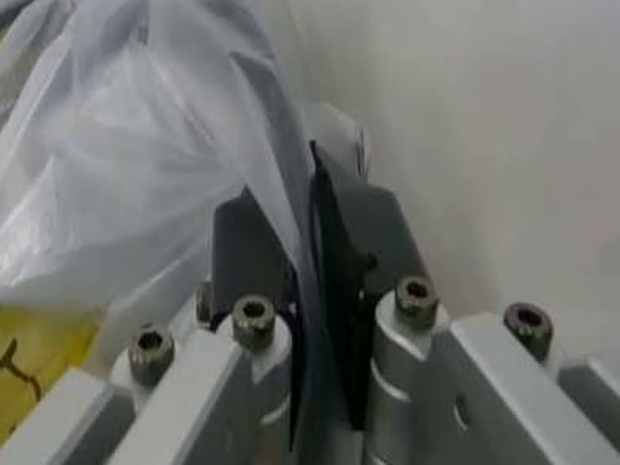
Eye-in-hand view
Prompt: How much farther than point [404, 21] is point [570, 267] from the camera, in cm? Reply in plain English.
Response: Point [570, 267] sits 9.5 centimeters further back.

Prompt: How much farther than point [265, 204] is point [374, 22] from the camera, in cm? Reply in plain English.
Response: Point [374, 22] sits 21.3 centimeters further back.

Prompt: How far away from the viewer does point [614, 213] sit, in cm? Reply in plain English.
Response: About 39.0 centimeters from the camera.

